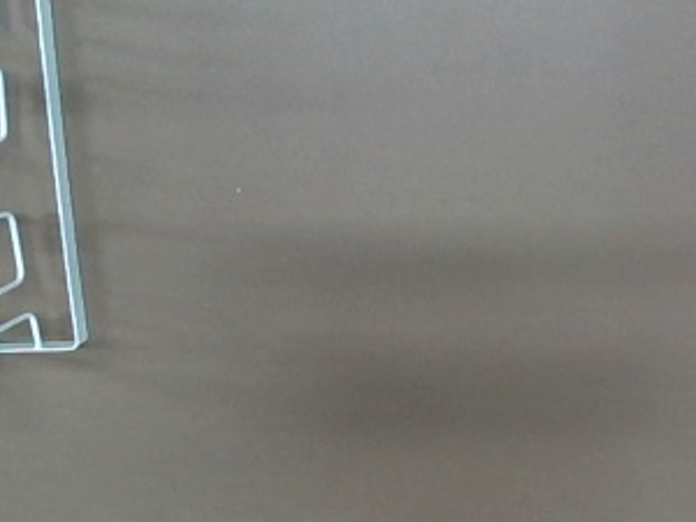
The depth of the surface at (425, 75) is 20.9 inches.
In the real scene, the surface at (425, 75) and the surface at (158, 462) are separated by 12.0 inches, point to point.
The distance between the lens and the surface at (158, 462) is 24.2 inches.
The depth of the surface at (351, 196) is 21.9 inches.
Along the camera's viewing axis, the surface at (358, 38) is 20.9 inches out.
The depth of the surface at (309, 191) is 22.0 inches.
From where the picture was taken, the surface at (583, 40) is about 20.2 inches away.
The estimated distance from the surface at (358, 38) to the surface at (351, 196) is 3.7 inches.
